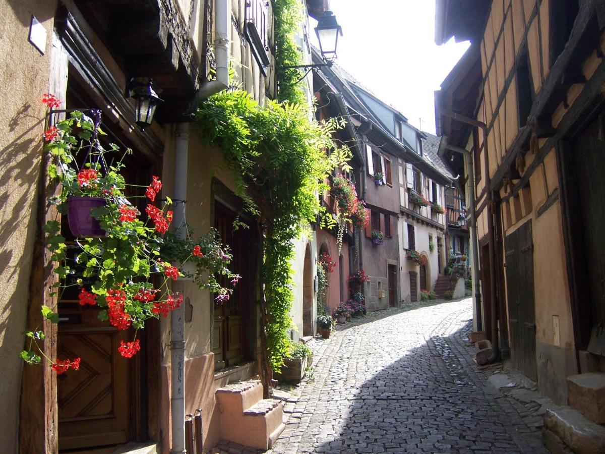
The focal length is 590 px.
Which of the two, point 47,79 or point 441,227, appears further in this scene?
point 441,227

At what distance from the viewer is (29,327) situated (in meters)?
2.54

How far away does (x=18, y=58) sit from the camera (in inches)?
97.3

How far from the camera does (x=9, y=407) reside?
7.90 ft

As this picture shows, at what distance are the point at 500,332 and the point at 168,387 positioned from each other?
656 centimetres

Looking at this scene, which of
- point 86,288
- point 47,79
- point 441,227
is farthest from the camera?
point 441,227

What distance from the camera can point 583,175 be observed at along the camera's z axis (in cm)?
526

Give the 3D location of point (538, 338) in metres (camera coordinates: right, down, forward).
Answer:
(2.70, 1.28, 6.71)

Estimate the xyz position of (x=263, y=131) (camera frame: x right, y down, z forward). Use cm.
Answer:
(-39, -94, 579)

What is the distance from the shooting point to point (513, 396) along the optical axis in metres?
6.84

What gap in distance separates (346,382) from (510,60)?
4.68 m

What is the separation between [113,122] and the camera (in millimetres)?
3699

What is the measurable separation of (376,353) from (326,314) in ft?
12.7

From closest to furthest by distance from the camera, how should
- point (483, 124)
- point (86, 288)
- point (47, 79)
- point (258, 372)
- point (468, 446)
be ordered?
point (47, 79) → point (86, 288) → point (468, 446) → point (258, 372) → point (483, 124)

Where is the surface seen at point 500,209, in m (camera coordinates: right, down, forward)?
(3.07, -0.28, 9.09)

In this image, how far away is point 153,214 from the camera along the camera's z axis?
2.84m

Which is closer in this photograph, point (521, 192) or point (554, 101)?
point (554, 101)

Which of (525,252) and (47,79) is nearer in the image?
(47,79)

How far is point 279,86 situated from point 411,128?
1737 cm

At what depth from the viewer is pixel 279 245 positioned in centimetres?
686

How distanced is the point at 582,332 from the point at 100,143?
428cm

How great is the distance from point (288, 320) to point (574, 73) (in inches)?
158

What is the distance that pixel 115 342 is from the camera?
13.9 ft
